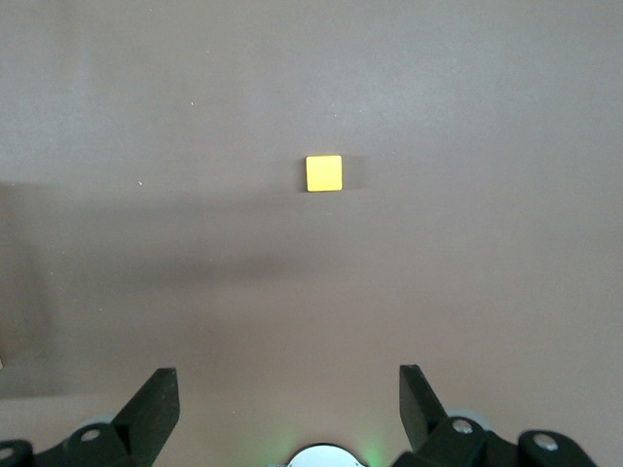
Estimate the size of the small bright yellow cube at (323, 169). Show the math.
Actual span ≈ 5.1 cm
Edges: (323, 156), (325, 191)
Span in the image = √((325 − 323)² + (191 − 156)²) = 35 px
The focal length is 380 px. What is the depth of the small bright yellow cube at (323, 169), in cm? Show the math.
Depth = focal length × actual span ÷ span in the image = 380 × 5.1 ÷ 35 = 55.4 cm
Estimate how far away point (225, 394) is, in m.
0.69
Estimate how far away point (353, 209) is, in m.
0.60
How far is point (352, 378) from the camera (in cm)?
67.7
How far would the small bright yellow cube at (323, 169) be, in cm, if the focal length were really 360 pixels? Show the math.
Depth = focal length × actual span ÷ span in the image = 360 × 5.1 ÷ 35 = 52.5 cm
